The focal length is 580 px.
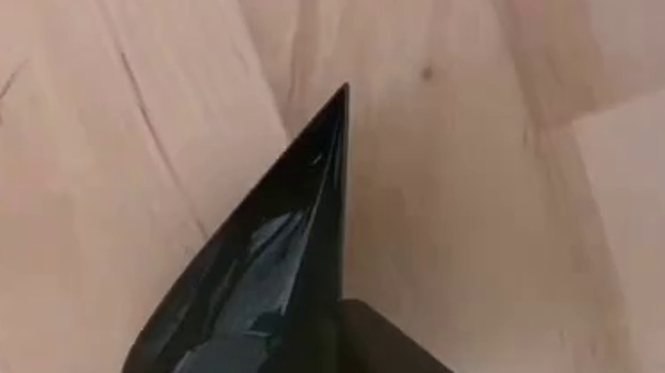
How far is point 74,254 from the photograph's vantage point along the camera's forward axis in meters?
0.138

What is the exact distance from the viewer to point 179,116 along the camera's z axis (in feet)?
0.425

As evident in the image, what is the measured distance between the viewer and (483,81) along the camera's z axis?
4.62 inches

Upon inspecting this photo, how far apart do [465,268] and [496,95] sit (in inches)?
1.38

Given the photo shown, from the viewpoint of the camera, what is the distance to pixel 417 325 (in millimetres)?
125

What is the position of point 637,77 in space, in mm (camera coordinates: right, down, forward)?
(55, -20, 113)

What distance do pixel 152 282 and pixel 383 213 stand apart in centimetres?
5.8

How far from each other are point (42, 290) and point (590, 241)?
12.8 cm

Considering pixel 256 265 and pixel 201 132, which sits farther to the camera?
pixel 201 132

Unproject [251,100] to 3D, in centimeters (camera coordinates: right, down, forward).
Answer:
(-1.8, -1.8, 12.6)

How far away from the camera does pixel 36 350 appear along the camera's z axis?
0.471 ft

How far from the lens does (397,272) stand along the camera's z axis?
124 mm

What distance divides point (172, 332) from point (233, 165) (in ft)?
0.127

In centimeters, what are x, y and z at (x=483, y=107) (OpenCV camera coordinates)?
(2.9, -1.5, 11.8)

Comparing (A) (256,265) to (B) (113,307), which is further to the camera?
(B) (113,307)

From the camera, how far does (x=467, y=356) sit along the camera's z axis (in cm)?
12.3

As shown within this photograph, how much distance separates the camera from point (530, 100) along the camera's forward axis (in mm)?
116

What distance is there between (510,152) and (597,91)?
0.061 ft

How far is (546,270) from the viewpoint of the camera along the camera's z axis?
11.9 cm

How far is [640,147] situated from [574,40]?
0.023m

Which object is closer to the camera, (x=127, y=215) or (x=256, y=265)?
(x=256, y=265)
